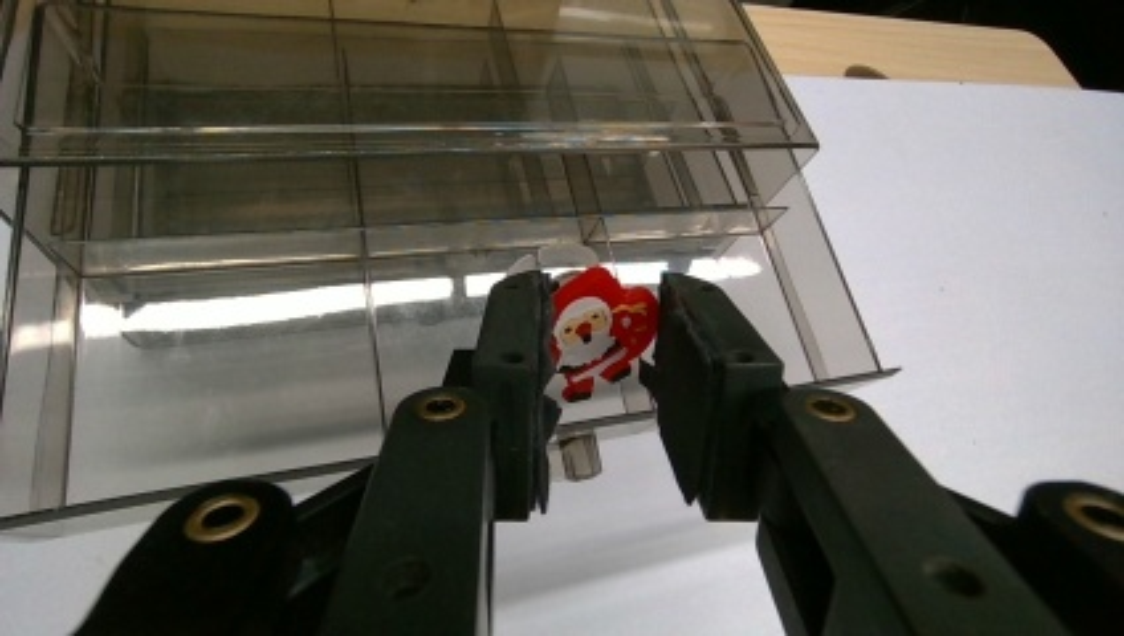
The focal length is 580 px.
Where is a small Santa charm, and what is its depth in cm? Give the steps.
Location: (605, 314)
Opposite edges: (604, 271), (604, 380)
Span in the image = 380 - 271 = 109 px
Actual span ≈ 2.3 cm
Distance = focal length * actual span / span in the image = 580 * 2.3 / 109 = 12.2 cm
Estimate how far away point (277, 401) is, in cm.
21.3
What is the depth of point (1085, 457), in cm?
30.5
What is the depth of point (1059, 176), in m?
0.41
